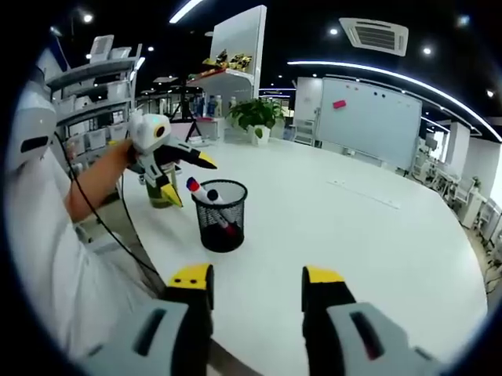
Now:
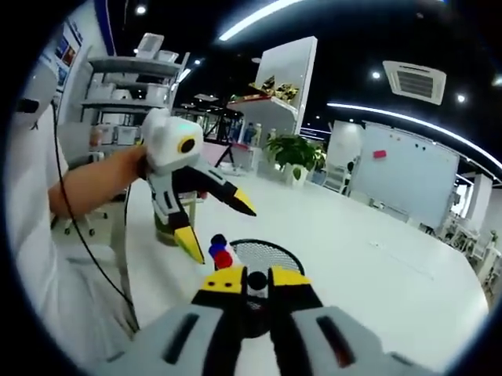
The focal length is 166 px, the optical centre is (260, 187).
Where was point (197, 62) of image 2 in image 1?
[150, 48]
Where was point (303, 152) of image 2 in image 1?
[262, 113]
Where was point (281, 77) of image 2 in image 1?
[234, 47]
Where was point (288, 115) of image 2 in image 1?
[244, 82]
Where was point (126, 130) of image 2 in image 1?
[96, 134]
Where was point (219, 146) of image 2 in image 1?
[185, 123]
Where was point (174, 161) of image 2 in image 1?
[153, 144]
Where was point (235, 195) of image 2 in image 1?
[199, 156]
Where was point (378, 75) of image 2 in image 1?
[335, 31]
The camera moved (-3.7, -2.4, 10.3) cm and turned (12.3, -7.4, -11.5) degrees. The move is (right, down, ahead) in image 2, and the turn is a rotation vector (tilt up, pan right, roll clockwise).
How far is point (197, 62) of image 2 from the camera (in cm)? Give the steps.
Same point in image 1: (150, 48)
Lens distortion: too large to triangulate
Depth: about 295.1 cm
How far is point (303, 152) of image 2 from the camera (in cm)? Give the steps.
Same point in image 1: (262, 113)
Lens distortion: too large to triangulate
Depth: about 88.2 cm
